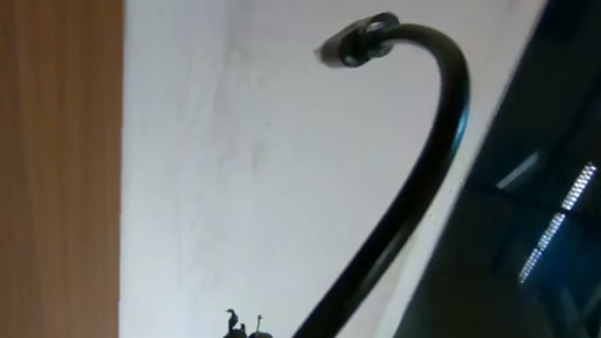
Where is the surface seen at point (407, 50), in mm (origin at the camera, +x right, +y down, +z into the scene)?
(93, -104, 408)

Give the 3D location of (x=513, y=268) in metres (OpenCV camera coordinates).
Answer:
(1.030, 0.486, 2.215)

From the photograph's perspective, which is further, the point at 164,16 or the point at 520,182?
the point at 520,182

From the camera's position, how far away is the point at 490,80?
1.317 feet

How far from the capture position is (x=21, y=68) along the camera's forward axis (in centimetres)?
34.7

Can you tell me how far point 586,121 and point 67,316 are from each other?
2.083 m

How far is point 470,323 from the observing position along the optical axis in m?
2.360

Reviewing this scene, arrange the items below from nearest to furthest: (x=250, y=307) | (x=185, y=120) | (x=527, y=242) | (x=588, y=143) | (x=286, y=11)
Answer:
1. (x=286, y=11)
2. (x=185, y=120)
3. (x=250, y=307)
4. (x=588, y=143)
5. (x=527, y=242)

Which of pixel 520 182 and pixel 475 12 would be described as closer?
pixel 475 12

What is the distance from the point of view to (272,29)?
431 mm

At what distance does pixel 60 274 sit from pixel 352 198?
337 mm

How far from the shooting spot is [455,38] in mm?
395

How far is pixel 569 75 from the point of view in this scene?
1.905m

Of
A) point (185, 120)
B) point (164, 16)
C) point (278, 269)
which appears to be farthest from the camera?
point (278, 269)

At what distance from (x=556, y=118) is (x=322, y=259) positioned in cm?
181.6

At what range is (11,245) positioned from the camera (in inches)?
15.06

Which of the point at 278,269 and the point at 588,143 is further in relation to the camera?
the point at 588,143

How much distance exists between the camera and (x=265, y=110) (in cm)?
46.4

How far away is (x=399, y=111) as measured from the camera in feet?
1.408

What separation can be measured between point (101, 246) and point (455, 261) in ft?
6.744

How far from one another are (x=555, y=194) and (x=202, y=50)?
6.677 feet

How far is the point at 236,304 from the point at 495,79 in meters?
0.401

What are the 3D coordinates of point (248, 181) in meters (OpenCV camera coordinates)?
(-0.060, 0.014, 0.500)
